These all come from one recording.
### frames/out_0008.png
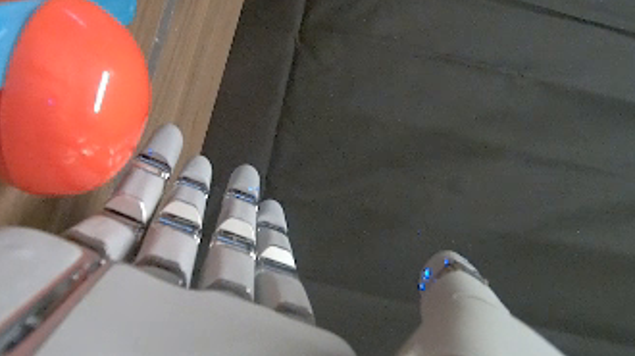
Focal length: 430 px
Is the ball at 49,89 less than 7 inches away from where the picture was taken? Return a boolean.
True

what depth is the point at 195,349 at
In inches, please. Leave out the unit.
2.5

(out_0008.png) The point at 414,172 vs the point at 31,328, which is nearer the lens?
point at 31,328

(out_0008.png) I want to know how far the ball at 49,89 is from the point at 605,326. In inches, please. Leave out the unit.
27.5

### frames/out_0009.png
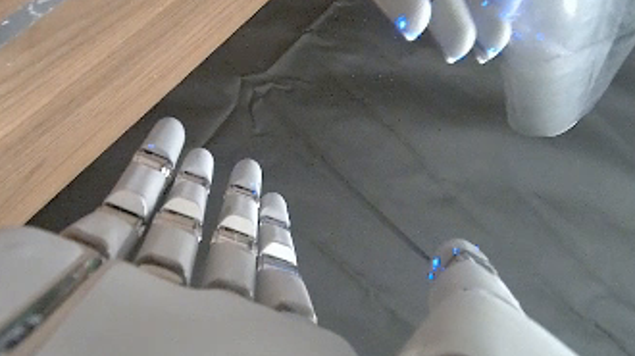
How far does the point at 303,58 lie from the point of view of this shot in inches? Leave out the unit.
24.5

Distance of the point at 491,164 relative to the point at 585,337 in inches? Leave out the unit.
10.4

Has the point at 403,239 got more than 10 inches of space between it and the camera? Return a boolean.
True

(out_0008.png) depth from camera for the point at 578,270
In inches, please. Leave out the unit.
23.7

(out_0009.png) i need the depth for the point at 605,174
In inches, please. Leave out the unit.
29.6

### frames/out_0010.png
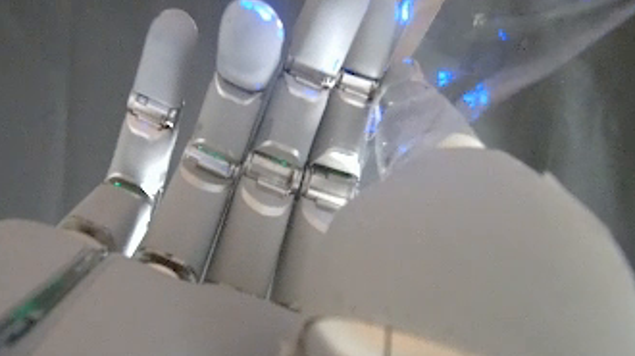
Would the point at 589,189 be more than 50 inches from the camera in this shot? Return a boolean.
False

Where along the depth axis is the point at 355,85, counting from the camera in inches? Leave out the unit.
4.7

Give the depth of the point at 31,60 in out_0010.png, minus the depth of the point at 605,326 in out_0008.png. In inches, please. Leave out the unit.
-3.8

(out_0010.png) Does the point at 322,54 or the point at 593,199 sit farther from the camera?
point at 593,199

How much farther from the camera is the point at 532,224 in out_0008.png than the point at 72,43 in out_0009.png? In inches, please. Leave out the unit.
11.4

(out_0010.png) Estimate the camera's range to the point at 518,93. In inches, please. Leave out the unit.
22.3

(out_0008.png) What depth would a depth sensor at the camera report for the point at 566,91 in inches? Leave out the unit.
23.9

